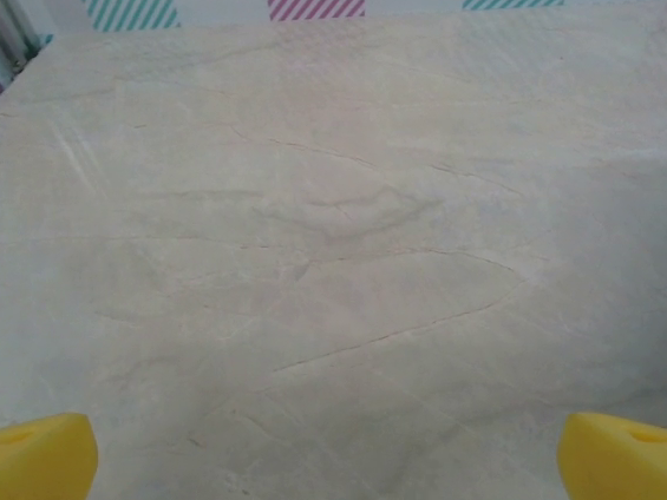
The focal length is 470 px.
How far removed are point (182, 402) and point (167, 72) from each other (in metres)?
0.281

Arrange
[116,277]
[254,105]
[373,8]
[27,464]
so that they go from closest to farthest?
1. [27,464]
2. [116,277]
3. [254,105]
4. [373,8]

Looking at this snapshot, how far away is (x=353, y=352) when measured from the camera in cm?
19.2

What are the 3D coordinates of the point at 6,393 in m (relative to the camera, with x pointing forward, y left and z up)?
(0.188, 0.138, -0.060)

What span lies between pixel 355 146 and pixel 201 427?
18.3cm

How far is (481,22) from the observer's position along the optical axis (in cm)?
38.3

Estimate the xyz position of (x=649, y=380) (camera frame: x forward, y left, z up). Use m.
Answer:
(0.176, -0.121, -0.050)

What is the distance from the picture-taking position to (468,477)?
0.516 feet

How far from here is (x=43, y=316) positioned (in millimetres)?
214

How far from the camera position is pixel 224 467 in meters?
0.164

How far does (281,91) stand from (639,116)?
0.231 meters

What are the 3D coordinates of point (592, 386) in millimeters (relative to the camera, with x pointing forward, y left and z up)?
(176, -99, -52)

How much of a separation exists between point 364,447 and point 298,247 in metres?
0.104

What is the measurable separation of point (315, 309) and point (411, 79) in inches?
8.03

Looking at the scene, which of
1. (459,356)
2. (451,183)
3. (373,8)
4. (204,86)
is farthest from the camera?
(373,8)

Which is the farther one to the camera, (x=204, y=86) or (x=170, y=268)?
(x=204, y=86)

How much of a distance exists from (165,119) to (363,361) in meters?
0.228

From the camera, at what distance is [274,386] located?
0.184m

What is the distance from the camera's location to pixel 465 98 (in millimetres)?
312

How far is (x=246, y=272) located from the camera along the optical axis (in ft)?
0.734

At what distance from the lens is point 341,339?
0.197 m

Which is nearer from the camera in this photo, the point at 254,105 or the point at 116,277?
the point at 116,277

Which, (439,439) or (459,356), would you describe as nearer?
(439,439)
